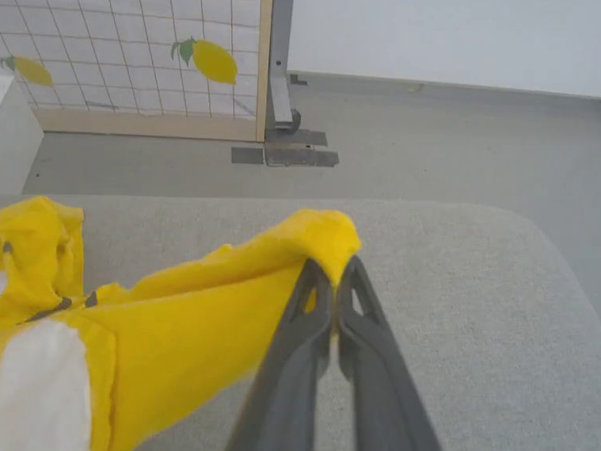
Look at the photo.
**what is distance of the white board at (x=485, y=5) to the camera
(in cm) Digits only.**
90.4

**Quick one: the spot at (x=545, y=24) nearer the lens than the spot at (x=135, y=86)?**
no

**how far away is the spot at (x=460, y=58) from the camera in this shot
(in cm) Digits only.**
102.1

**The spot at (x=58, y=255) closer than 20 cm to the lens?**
no

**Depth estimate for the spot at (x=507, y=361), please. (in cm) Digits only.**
33.3

